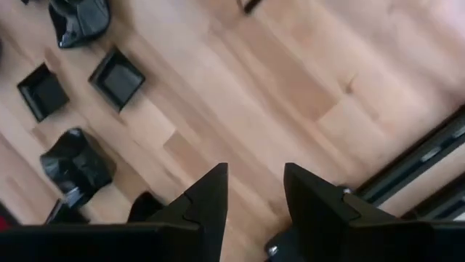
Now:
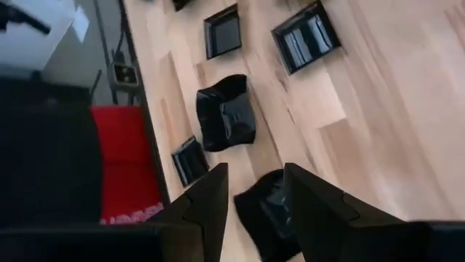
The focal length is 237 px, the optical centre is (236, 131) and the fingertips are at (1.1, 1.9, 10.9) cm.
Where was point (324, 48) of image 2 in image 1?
[138, 81]
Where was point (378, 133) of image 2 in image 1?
[201, 132]
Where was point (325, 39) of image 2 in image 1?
[136, 75]
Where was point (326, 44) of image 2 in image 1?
[138, 78]
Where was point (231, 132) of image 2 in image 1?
[92, 180]
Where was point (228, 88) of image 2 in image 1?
[73, 142]
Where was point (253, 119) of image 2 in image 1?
[109, 161]
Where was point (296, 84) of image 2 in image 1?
[129, 116]
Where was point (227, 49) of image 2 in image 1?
[56, 105]
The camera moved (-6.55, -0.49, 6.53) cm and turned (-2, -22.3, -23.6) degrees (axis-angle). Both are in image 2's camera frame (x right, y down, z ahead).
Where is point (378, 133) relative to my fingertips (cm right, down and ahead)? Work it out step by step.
Same point in image 1: (201, 132)
Lens distortion: small
Without the rotation = (201, 132) rotated by (2, 22.3, 23.6) degrees = (296, 129)
Parallax in x = 296 − 378 = -82 px
Pixels from centre = 296 − 236 = 60 px
Depth = (focal length × move right − pixels from centre × move ahead) ÷ parallax = (237 × (-6.55) − 60 × 6.53) ÷ (-82) = (-1552.35 − 391.8) ÷ (-82) = -1944.15 ÷ (-82) = 23.7 cm
Right of the camera = (x − centre x) × depth ÷ focal length = (378 − 236) × 23.7 ÷ 237 = 14.2 cm
Down from the camera = (y − centre y) × depth ÷ focal length = (133 − 131) × 23.7 ÷ 237 = 0.2 cm
Offset = (right, down, depth) − fingertips = (14.2, 0.2, 23.7) − (1.1, 1.9, 10.9) = (13.1, -1.7, 12.8) cm
Would closing now pinch that exact spot? no
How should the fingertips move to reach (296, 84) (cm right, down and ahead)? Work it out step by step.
Same point in image 1: (129, 116)
Lens distortion: small
Without the rotation = (129, 116) rotated by (2, 22.3, 23.6) degrees = (240, 89)
Parallax in x = 240 − 296 = -56 px
Pixels from centre = 240 − 236 = 4 px
Depth = (focal length × move right − pixels from centre × move ahead) ÷ parallax = (237 × (-6.55) − 4 × 6.53) ÷ (-56) = (-1552.35 − 26.12) ÷ (-56) = -1578.47 ÷ (-56) = 28.2 cm
Right of the camera = (x − centre x) × depth ÷ focal length = (296 − 236) × 28.2 ÷ 237 = 7.1 cm
Down from the camera = (y − centre y) × depth ÷ focal length = (84 − 131) × 28.2 ÷ 237 = -5.6 cm
Offset = (right, down, depth) − fingertips = (7.1, -5.6, 28.2) − (1.1, 1.9, 10.9) = (6.0, -7.5, 17.3) cm
Would closing now pinch that exact spot? no
